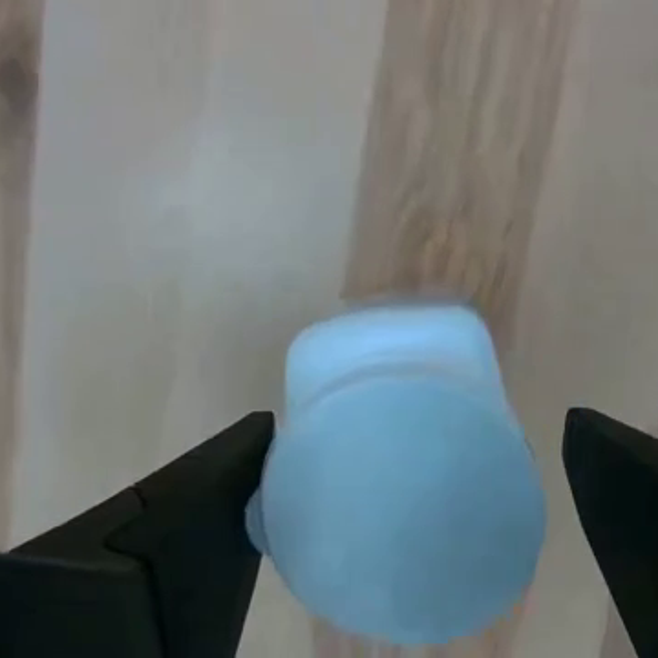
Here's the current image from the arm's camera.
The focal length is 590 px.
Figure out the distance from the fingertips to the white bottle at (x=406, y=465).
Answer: 33mm.
